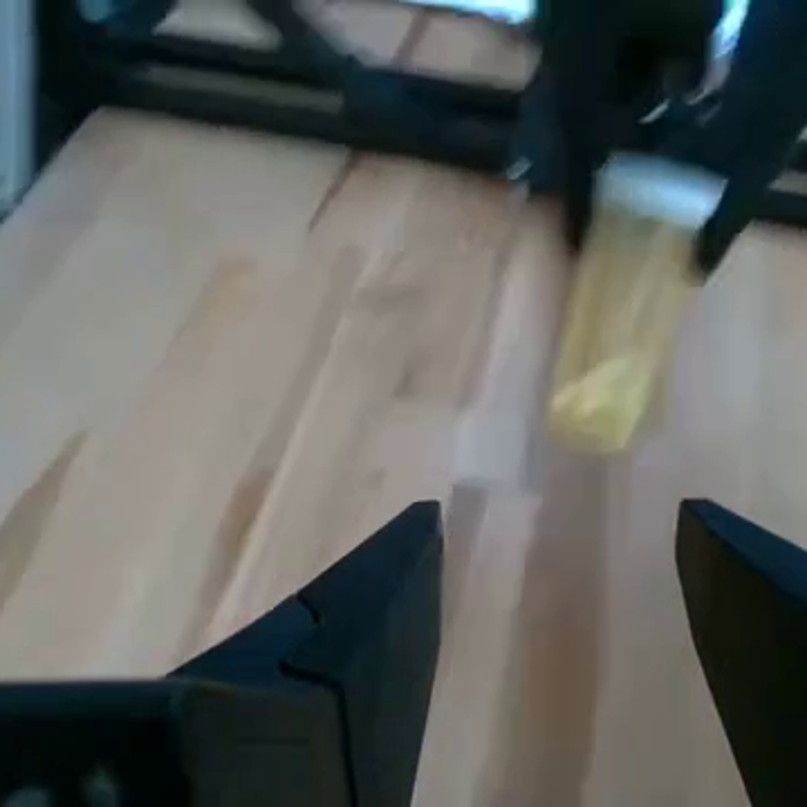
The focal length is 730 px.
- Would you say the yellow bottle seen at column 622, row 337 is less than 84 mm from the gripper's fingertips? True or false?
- true
